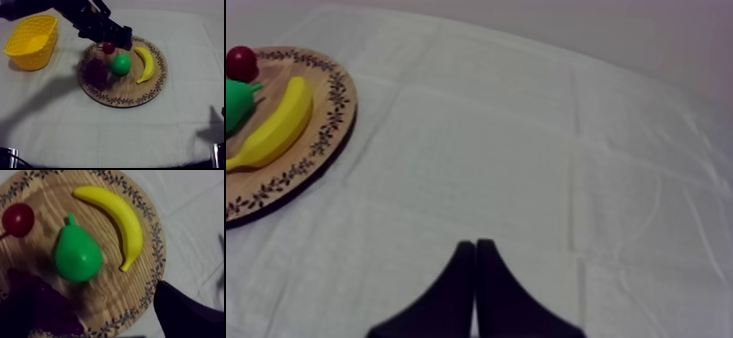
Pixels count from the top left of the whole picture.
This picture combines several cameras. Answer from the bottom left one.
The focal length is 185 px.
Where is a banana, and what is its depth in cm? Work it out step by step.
Location: (117, 218)
Opposite edges: (93, 186), (137, 257)
Size in the image = sqrt((137 - 93)^2 + (257 - 186)^2) = 84 px
True size ≈ 13.3 cm
Depth = focal length * true size / size in the image = 185 * 13.3 / 84 = 29.3 cm
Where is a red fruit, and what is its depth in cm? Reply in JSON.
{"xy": [18, 219], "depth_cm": 23.8}
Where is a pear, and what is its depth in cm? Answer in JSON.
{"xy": [76, 254], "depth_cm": 24.0}
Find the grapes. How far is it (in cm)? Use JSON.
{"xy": [46, 306], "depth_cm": 23.5}
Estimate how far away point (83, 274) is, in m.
0.245
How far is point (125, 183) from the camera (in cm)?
31.6
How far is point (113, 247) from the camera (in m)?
0.311
